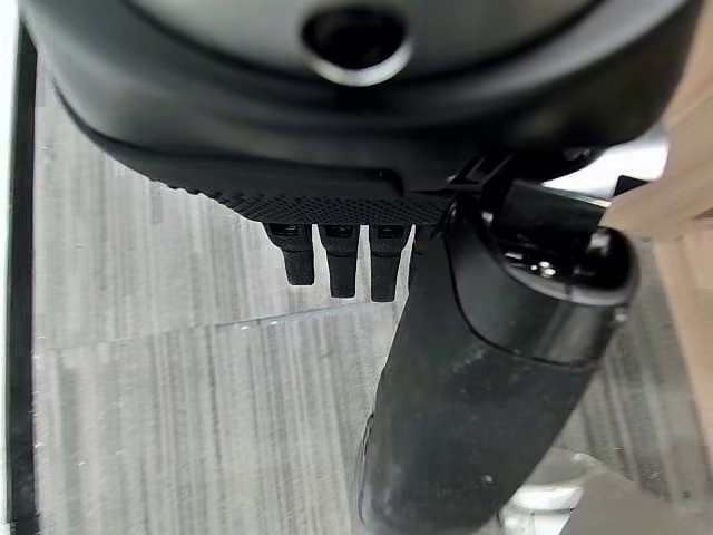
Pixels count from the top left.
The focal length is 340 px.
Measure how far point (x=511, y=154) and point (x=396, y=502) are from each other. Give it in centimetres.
10.3

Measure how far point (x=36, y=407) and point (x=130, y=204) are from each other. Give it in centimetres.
33.3

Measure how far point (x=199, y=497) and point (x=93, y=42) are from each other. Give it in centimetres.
58.1

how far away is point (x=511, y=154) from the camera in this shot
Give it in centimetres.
5.9

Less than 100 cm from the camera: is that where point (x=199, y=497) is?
Yes

